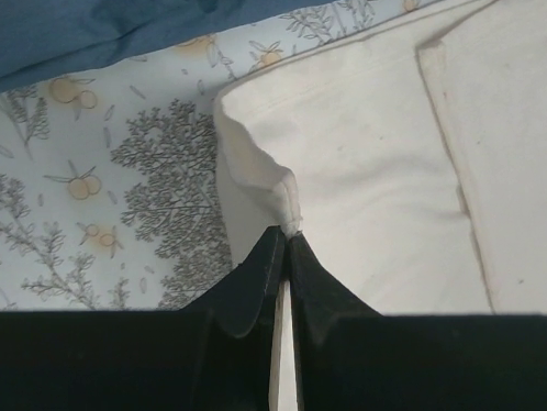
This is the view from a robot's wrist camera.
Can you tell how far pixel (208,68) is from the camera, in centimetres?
Approximately 22 centimetres

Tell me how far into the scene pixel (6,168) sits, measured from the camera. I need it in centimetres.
Approximately 20 centimetres

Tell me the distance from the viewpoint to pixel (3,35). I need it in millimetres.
Approximately 168 millimetres

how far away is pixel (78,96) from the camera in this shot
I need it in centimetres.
Approximately 20 centimetres

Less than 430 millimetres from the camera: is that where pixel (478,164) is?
Yes

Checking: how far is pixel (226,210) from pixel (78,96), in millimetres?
Approximately 92 millimetres

